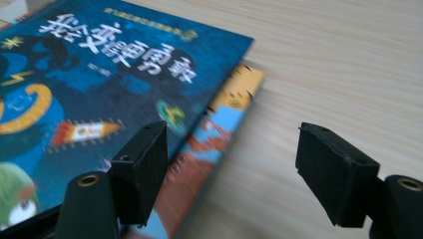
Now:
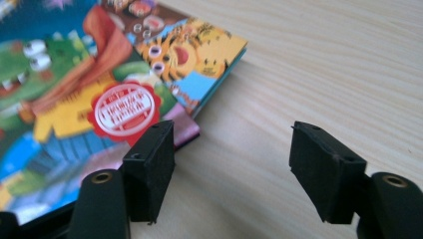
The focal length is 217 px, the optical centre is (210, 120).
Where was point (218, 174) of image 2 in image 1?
[253, 196]
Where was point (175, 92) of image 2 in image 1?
[208, 125]
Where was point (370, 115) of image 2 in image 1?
[387, 129]
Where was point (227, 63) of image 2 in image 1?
[252, 94]
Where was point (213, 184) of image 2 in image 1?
[249, 205]
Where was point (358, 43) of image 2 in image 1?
[366, 62]
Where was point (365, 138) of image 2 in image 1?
[386, 153]
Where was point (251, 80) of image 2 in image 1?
[271, 105]
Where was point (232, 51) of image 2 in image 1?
[254, 83]
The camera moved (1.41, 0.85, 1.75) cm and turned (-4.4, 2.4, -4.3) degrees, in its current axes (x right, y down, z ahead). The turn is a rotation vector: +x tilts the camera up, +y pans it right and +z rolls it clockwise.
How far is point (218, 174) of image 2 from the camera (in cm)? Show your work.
Match in image 1: (253, 196)
Lens distortion: small
Without the rotation = (253, 196) rotated by (4.4, -2.4, 4.3) degrees = (238, 180)
Shift in x = 238 - 218 = 20 px
Pixels from centre = 238 - 210 = 28 px
Depth = (focal length * move right - pixels from centre * move ahead) / shift = (217 * 1.41 - 28 * 1.75) / 20 = (305.97 - 49) / 20 = 256.97 / 20 = 12.8 cm
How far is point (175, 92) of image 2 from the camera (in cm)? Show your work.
Match in image 1: (208, 125)
Lens distortion: small
Without the rotation = (208, 125) rotated by (4.4, -2.4, 4.3) degrees = (199, 108)
Shift in x = 199 - 175 = 24 px
Pixels from centre = 199 - 210 = -11 px
Depth = (focal length * move right - pixels from centre * move ahead) / shift = (217 * 1.41 - (-11) * 1.75) / 24 = (305.97 - (-19.25)) / 24 = 325.22 / 24 = 13.6 cm
